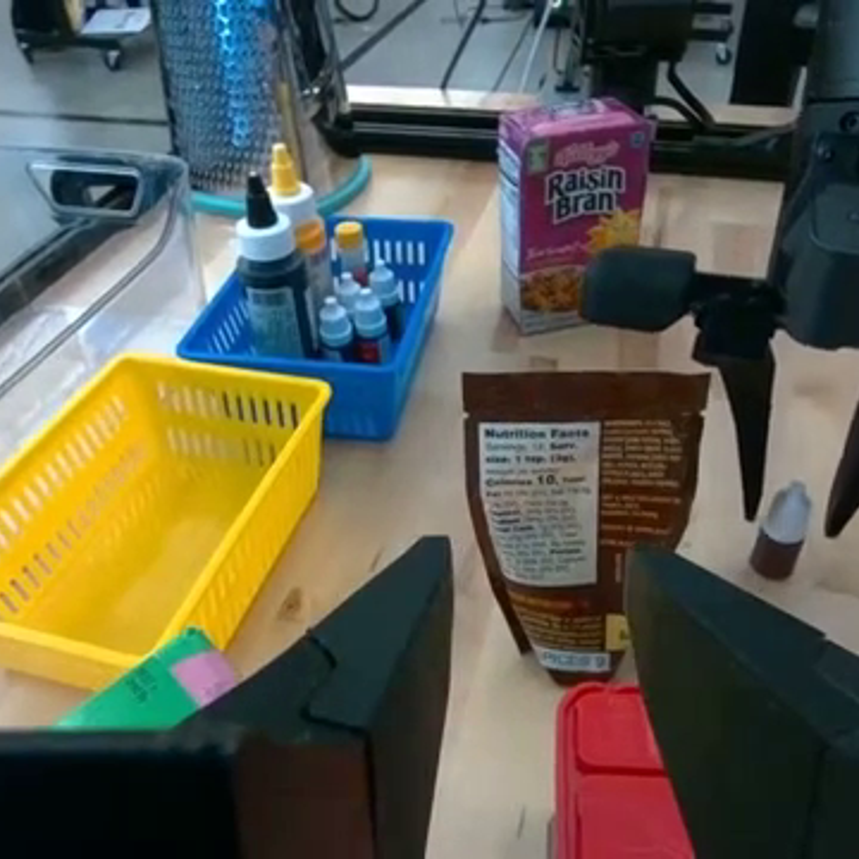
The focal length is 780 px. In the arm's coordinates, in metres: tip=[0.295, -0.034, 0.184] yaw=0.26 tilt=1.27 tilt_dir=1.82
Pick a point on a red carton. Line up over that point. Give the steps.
Red carton: pixel (616, 776)
Where the gripper would land: below the picture
Gap right in the picture ≈ 0.029 m
Gap up in the picture ≈ 0.023 m
Picture right, in the arm's axes = (cos(yaw), sin(yaw)) = (cos(0.26), sin(0.26)) = (0.966, 0.257)
Picture up, in the arm's axes = (-sin(yaw), cos(yaw)) = (-0.257, 0.966)
Move = gap right * picture right + gap up * picture up = 0.029 * (0.966, 0.257) + 0.023 * (-0.257, 0.966) = (0.022, 0.030) m
New position = tip + move = (0.295, -0.034) + (0.022, 0.030) = (0.317, -0.004) m
Length of the move = sqrt(0.022^2 + 0.030^2) = 0.037 m
Lined up already (within 0.02 m)? 0.037 >= 0.02, so no
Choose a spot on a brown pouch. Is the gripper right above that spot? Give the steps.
Brown pouch: pixel (583, 516)
Where the gripper would land: below the picture
Gap right in the picture ≈ 0.032 m
Gap up in the picture ≈ 0.120 m
Picture right, in the arm's axes = (cos(yaw), sin(yaw)) = (cos(0.26), sin(0.26)) = (0.966, 0.257)
Picture up, in the arm's axes = (-sin(yaw), cos(yaw)) = (-0.257, 0.966)
Move = gap right * picture right + gap up * picture up = 0.032 * (0.966, 0.257) + 0.120 * (-0.257, 0.966) = (0.000, 0.124) m
New position = tip + move = (0.295, -0.034) + (0.000, 0.124) = (0.295, 0.090) m
Length of the move = sqrt(0.000^2 + 0.124^2) = 0.124 m
Lined up (within 0.02 m)? 0.124 >= 0.02, so no
